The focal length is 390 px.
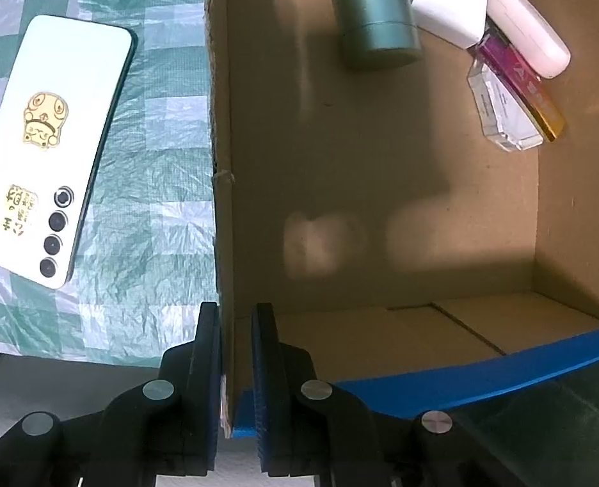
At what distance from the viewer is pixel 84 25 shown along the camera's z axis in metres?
0.176

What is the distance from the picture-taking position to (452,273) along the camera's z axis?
0.241 m

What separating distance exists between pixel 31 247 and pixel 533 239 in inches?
13.07

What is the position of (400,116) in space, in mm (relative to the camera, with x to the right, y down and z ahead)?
(62, -73, 219)

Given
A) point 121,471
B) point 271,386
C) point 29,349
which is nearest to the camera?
point 121,471

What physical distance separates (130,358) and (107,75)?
0.553 ft

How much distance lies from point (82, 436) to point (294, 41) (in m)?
0.210

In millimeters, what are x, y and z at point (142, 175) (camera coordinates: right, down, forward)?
(-86, -37, 201)

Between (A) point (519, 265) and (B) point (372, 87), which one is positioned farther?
(A) point (519, 265)

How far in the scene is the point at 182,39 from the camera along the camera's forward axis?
7.54 inches

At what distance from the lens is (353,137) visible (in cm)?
21.6

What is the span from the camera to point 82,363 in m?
0.213

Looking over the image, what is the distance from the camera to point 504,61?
19.4 cm

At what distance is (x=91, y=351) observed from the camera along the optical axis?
0.695ft

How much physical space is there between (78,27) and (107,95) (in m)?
0.049

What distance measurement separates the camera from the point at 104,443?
59 millimetres

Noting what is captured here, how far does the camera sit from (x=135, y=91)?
0.192 metres

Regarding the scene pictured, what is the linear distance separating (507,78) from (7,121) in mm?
300

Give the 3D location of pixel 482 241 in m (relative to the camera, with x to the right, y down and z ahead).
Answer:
(0.122, 0.001, 0.242)

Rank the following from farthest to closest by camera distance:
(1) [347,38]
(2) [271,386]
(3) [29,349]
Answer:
(3) [29,349] > (1) [347,38] > (2) [271,386]

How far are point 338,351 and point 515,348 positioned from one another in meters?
0.089

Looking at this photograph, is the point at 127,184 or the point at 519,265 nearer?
the point at 127,184

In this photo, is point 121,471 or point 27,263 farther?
point 27,263
